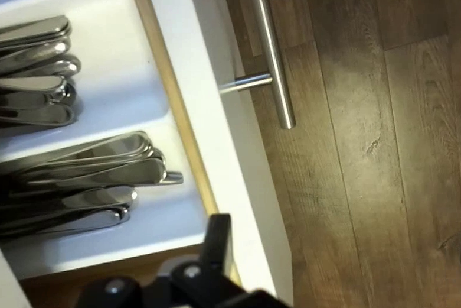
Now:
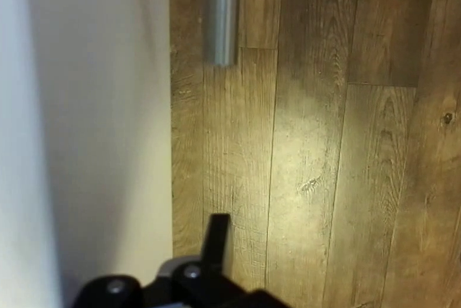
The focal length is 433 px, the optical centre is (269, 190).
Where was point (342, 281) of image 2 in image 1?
[424, 222]
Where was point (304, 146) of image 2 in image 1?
[359, 115]
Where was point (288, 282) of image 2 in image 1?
[376, 233]
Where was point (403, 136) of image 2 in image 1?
[447, 80]
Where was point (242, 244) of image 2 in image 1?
[327, 211]
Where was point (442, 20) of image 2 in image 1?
out of view
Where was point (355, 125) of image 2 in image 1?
[399, 83]
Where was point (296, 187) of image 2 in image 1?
[361, 151]
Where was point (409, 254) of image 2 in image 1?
out of view
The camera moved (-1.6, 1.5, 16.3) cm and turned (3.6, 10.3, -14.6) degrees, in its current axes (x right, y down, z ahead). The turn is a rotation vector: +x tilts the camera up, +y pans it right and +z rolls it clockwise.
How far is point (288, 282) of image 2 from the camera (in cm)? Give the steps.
Match in image 1: (376, 233)
Lens distortion: small
With the camera's turn undone = (376, 233) rotated by (-3.6, -10.3, 14.6) degrees = (280, 275)
Parallax in x = 280 - 288 = -8 px, too small to triangulate
Depth by eye ≈ 106.2 cm
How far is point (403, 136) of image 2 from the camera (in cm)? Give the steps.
Match in image 1: (447, 80)
Lens distortion: small
With the camera's turn undone = (447, 80) rotated by (-3.6, -10.3, 14.6) degrees = (377, 149)
Parallax in x = 377 - 403 = -26 px
Pixels from centre = 377 - 269 = 108 px
Depth = (focal length · move right - pixels from centre · move ahead) / parallax = (433 · (-1.6) - 108 · 16.3) / (-26) = (-692.8 - 1760.4) / (-26) = -2453.2 / (-26) = 94.4 cm
